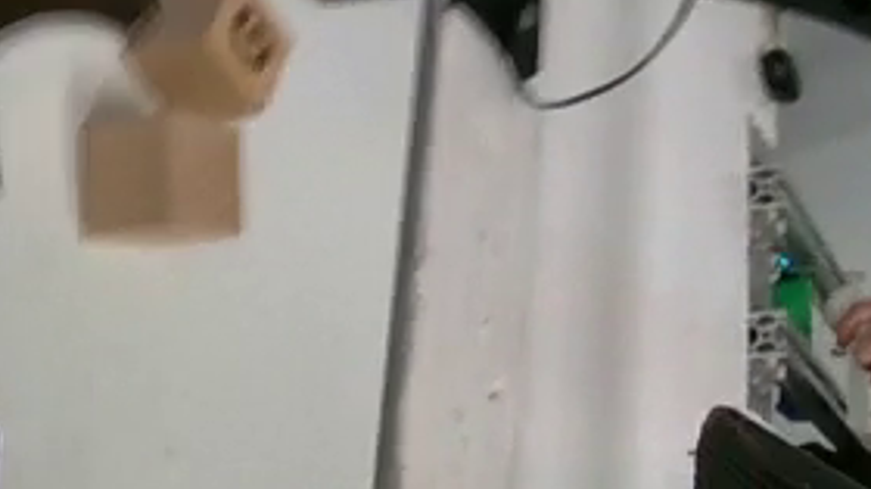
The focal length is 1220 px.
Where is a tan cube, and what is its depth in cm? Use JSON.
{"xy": [213, 51], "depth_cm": 31.5}
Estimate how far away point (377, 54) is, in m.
0.45
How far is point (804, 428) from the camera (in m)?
1.08
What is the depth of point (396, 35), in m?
0.46
